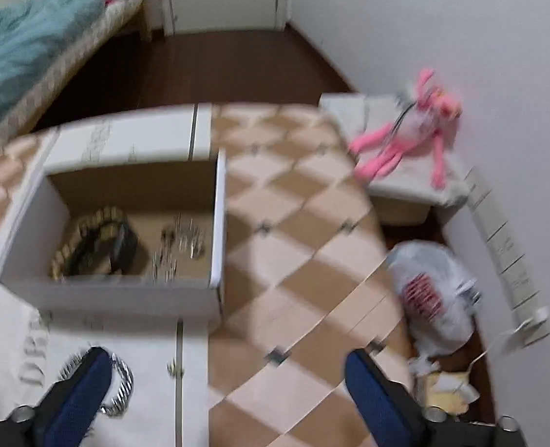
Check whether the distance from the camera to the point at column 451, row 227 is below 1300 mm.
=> Yep
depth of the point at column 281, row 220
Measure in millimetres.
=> 294 mm
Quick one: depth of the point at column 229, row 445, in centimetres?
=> 16.8 cm
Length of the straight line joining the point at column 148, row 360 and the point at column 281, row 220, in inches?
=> 6.9 in
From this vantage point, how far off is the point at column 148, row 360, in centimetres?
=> 19.9 cm
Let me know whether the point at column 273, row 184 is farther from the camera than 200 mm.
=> Yep
